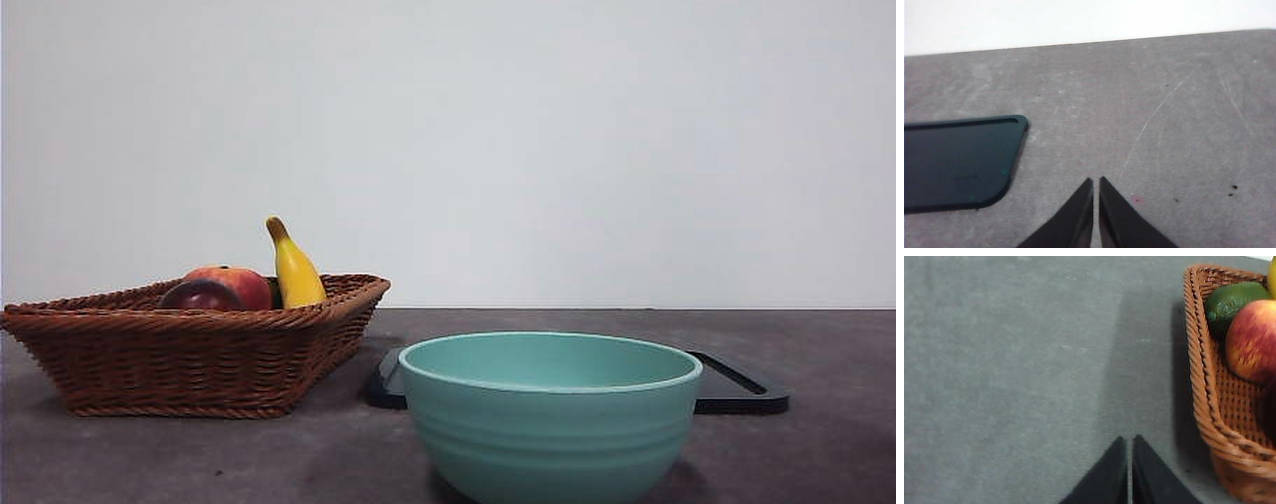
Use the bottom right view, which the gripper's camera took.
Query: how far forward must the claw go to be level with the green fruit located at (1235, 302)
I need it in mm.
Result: 272 mm
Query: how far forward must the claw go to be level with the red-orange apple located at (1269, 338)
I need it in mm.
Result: 202 mm
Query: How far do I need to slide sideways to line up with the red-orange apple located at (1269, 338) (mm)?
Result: 111 mm to the right
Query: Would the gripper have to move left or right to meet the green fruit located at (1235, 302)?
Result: Right
